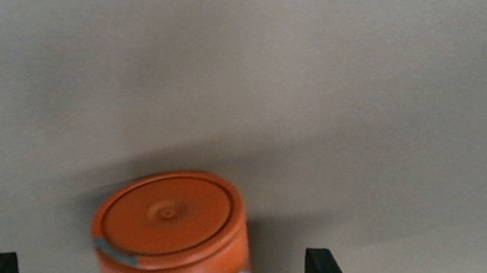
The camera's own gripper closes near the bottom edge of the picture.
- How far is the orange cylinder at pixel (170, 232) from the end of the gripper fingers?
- 3.3 cm
